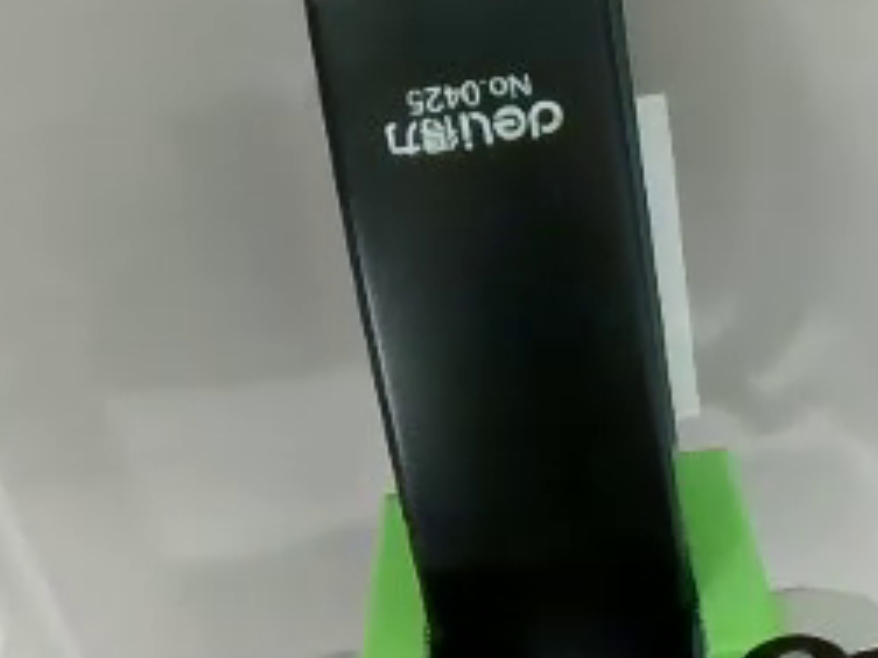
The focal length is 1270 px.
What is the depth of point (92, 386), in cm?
17.4
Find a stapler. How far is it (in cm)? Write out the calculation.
Pixel: (487, 379)
Edges: (384, 414), (668, 375)
Apparent size = √((668 - 384)² + (414 - 375)²) = 287 px
Physical size ≈ 2.9 cm
Depth = focal length · physical size / apparent size = 1270 · 2.9 / 287 = 12.8 cm
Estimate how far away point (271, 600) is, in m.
0.192
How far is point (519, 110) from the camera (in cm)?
12.2
